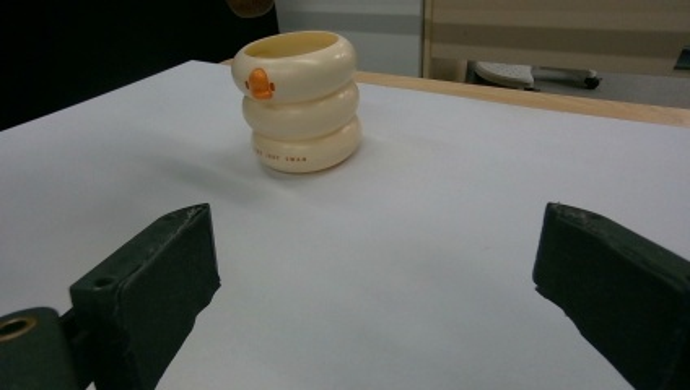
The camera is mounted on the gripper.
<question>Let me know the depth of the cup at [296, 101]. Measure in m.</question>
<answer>~0.268 metres</answer>
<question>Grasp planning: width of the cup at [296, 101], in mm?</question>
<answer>~97 millimetres</answer>
